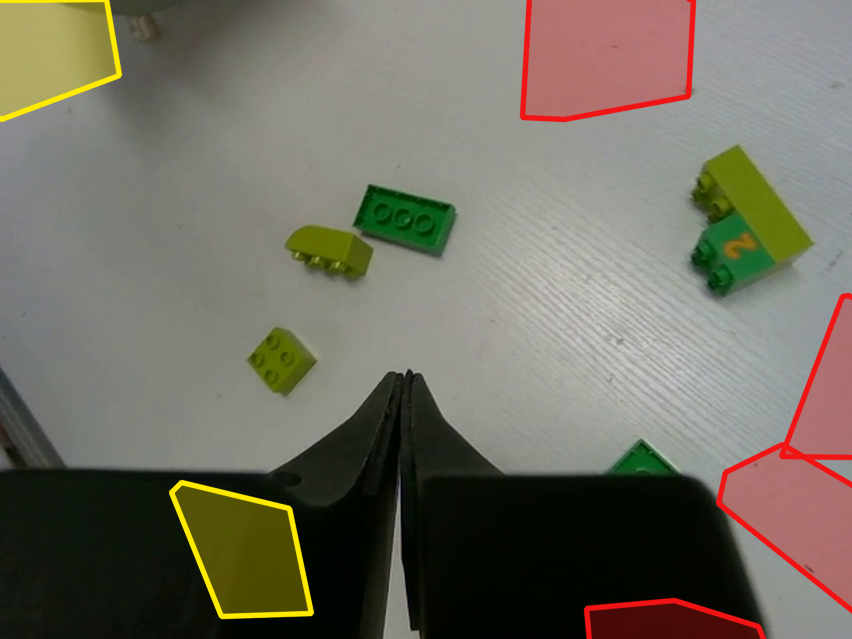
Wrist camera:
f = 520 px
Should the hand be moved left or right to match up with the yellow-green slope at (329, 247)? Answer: Left.
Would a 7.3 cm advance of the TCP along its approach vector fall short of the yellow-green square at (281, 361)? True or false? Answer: True.
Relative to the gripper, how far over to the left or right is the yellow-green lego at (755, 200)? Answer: Right: 17 cm.
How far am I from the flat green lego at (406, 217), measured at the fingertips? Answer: 22 cm.
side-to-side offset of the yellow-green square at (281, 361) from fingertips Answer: Left: 9 cm.
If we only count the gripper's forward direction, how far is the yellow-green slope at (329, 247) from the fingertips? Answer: 17 cm.
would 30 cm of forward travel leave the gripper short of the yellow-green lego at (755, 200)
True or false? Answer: False.
